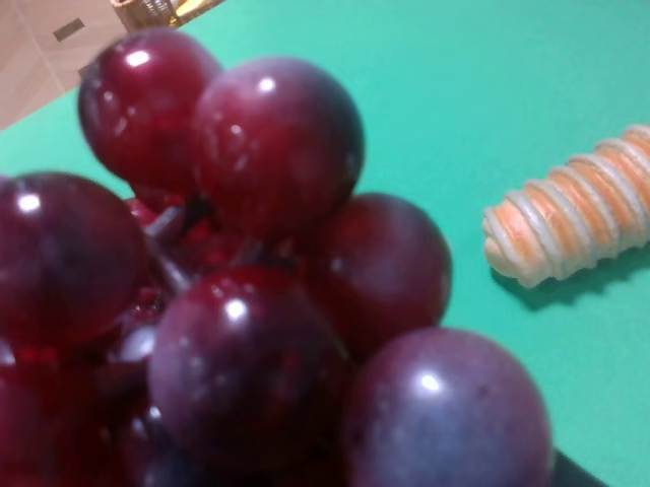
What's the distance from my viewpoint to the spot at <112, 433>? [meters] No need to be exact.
Roughly 0.09 m.

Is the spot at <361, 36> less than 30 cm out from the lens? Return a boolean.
false

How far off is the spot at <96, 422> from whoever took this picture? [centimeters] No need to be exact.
The depth is 9 cm.

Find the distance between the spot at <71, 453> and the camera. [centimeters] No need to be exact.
It's roughly 9 cm from the lens.

